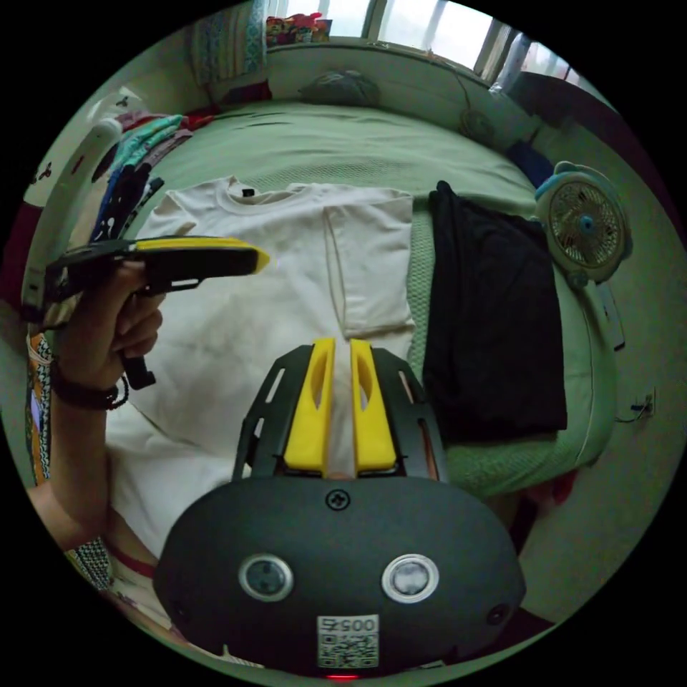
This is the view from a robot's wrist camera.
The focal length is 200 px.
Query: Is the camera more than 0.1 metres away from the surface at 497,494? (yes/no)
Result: Yes.
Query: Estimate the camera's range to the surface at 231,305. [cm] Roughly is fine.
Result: 21 centimetres.
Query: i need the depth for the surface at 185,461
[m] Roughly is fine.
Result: 0.16 metres.
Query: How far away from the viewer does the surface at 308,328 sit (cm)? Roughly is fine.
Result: 20 centimetres.
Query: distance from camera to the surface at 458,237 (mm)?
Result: 230 millimetres.
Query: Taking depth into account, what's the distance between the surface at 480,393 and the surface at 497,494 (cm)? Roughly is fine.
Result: 22 centimetres.
